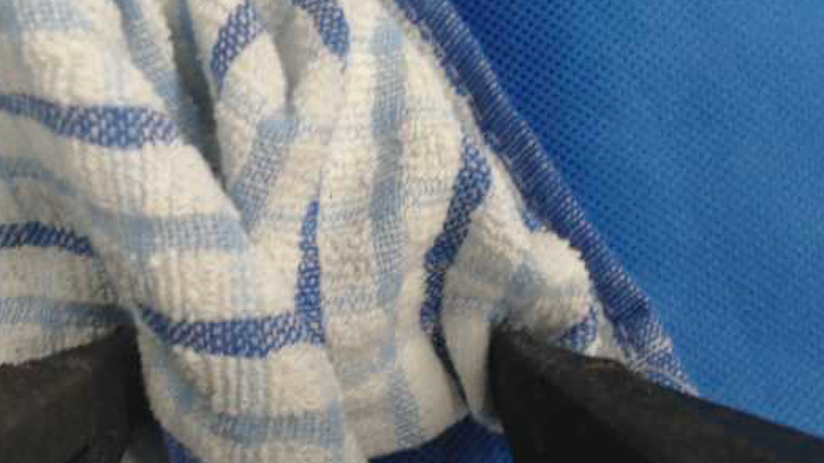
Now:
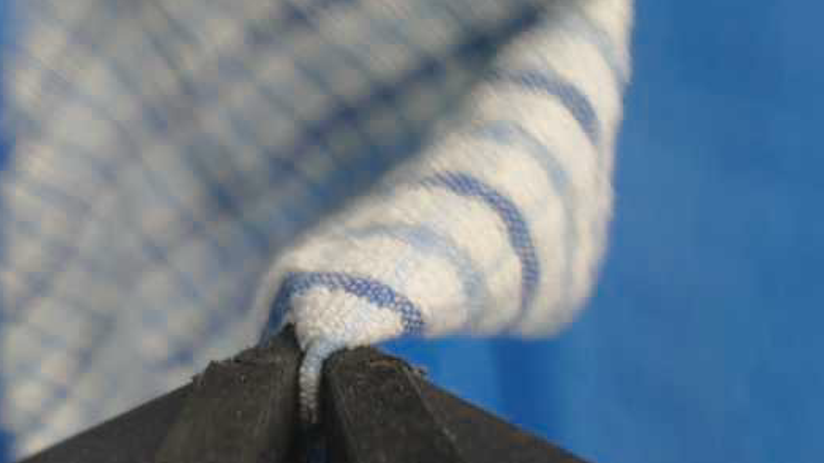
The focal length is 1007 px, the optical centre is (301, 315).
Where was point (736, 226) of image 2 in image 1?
out of view
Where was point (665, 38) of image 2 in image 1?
out of view
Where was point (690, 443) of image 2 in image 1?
out of view
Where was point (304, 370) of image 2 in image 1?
moved
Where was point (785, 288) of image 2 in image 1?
out of view
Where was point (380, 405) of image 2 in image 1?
on the gripper
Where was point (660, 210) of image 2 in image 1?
out of view
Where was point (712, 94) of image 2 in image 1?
out of view
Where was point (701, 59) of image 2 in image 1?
out of view
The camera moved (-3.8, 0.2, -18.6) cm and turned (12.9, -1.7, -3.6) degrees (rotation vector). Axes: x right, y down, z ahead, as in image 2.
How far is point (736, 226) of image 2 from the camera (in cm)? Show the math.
Same point in image 1: out of view, so can't triangulate
Depth ~ 36.3 cm
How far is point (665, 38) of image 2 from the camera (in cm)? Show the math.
Same point in image 1: out of view, so can't triangulate
Depth ~ 37.6 cm
